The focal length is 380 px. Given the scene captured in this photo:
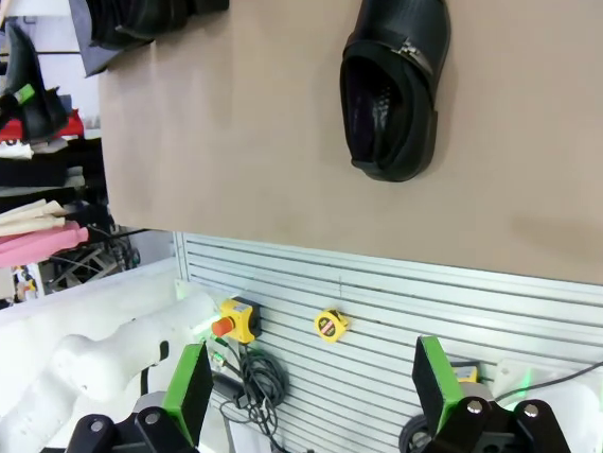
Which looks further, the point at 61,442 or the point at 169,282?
the point at 169,282

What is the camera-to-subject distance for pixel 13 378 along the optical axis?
1285 mm

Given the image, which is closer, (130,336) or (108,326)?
(130,336)

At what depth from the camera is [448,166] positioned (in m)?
0.390

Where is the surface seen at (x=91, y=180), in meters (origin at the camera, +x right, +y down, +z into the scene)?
(-1.008, -0.224, 1.660)

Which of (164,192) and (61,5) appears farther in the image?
(61,5)

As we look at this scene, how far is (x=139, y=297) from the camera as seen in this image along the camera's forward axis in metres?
1.886

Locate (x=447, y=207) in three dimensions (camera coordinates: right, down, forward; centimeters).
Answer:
(15.9, -2.1, 40.0)

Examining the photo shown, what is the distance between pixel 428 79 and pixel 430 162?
0.103 m

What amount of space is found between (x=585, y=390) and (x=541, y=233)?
0.954ft

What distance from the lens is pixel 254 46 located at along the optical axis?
518 mm

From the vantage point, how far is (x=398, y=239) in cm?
44.5

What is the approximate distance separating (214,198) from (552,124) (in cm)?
51.3

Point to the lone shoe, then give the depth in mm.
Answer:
(396, 82), 319 mm

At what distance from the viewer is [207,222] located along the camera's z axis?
0.666 meters

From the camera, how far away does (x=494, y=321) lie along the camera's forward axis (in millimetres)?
514

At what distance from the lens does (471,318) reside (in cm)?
53.8

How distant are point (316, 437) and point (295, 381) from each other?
0.533ft
